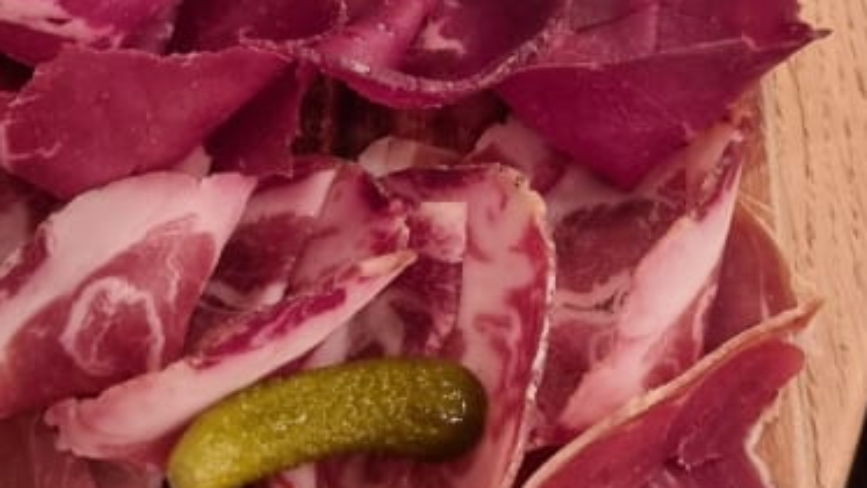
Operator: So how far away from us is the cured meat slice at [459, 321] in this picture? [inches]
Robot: 18.5
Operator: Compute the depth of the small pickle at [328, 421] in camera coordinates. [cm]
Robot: 45.6
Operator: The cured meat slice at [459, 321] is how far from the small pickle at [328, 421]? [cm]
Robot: 2.9
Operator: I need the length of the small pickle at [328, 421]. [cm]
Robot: 5.1
